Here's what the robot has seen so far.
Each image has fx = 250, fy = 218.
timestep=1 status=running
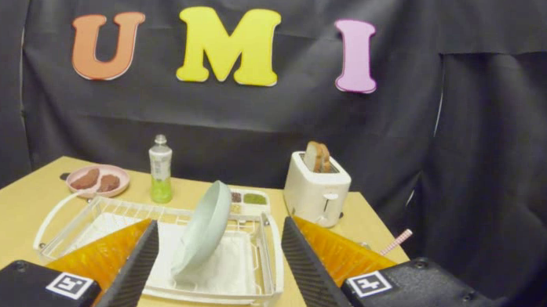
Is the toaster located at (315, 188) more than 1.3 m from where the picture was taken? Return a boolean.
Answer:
false
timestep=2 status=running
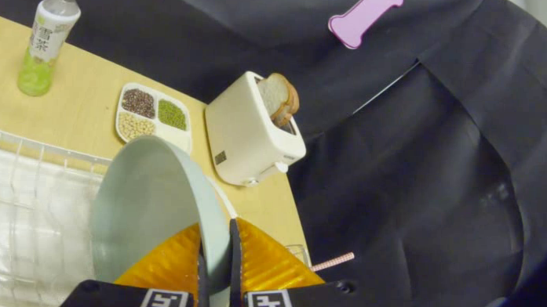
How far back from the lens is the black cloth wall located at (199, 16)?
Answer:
0.496 m
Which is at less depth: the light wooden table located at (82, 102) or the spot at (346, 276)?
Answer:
the light wooden table located at (82, 102)
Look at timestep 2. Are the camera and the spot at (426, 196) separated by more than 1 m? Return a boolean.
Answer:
false
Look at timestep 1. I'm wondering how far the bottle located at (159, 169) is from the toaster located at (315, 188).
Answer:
0.400 m
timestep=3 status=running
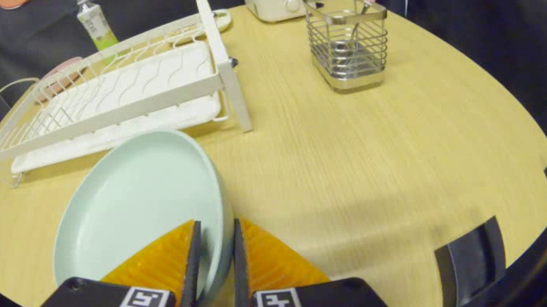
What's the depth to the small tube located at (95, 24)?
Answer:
0.383 m
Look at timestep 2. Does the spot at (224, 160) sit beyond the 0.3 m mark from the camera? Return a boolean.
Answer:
true
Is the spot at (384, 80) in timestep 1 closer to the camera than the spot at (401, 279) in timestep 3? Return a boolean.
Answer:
false
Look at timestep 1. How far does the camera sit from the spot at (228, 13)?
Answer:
0.739 m
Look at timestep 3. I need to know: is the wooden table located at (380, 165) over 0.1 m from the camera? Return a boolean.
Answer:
true
